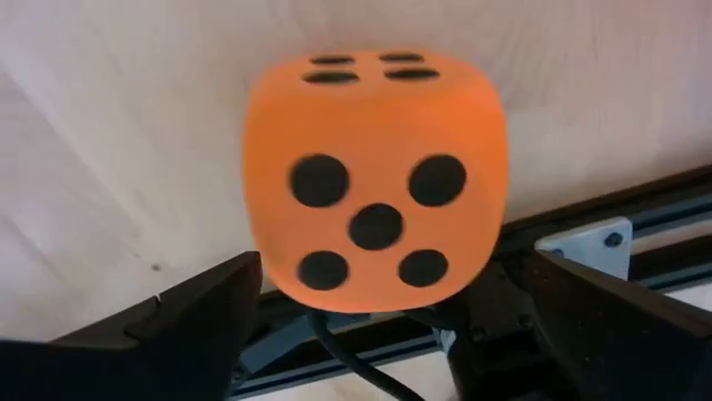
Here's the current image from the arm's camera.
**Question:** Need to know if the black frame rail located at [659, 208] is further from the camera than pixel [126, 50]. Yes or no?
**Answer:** yes

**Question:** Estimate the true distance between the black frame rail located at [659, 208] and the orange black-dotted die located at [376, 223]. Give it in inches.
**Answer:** about 6.9 inches

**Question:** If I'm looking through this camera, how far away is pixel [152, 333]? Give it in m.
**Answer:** about 0.060 meters

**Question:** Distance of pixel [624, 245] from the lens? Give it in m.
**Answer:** about 0.192 meters

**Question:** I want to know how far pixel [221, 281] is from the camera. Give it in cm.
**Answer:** about 8.3 centimeters

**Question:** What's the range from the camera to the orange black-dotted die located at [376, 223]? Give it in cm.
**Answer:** about 10.6 centimeters

